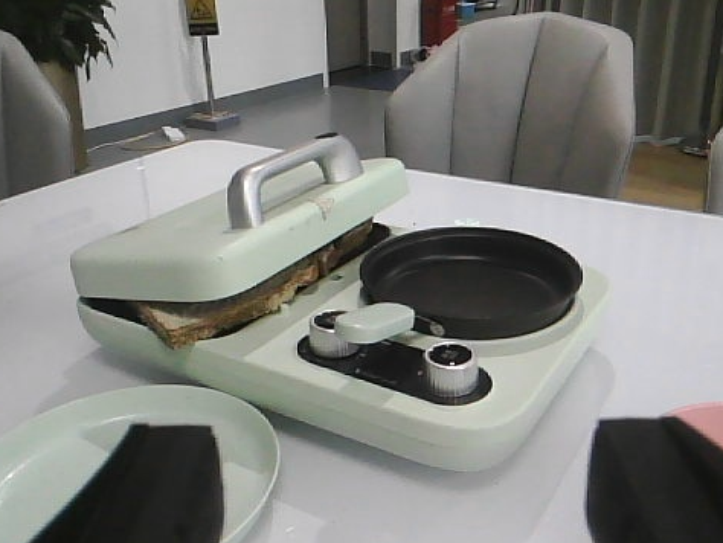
<question>Which sits in front relative to the camera, point (x=414, y=534) or point (x=543, y=96)? Return JSON.</question>
<answer>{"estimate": "point (x=414, y=534)"}</answer>
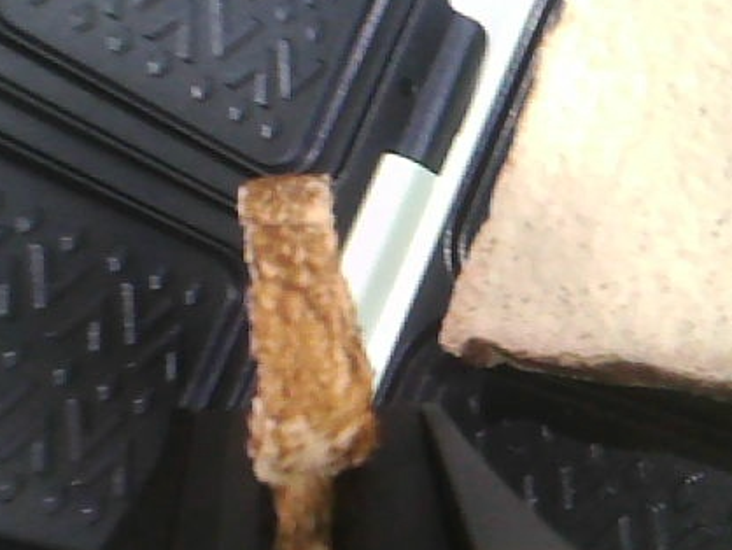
<question>Which sits in front relative to the camera, point (x=274, y=407) or point (x=405, y=239)? Return JSON.</question>
<answer>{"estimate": "point (x=274, y=407)"}</answer>
